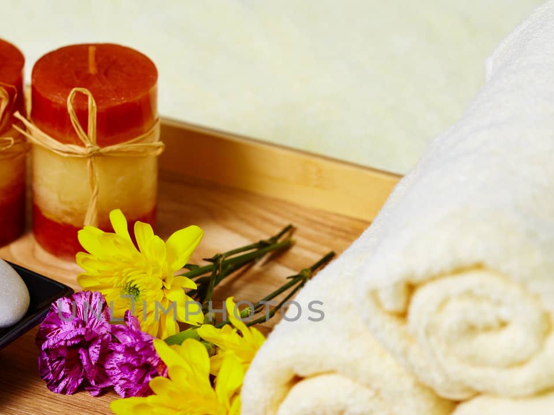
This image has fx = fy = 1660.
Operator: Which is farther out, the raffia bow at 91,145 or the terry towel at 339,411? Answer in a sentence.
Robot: The raffia bow is the more distant one.
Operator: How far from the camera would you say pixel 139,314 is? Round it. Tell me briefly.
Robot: 73 cm.
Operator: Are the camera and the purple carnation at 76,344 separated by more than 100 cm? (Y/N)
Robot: N
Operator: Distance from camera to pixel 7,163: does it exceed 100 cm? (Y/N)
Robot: N
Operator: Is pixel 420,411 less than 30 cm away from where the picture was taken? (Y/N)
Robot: N
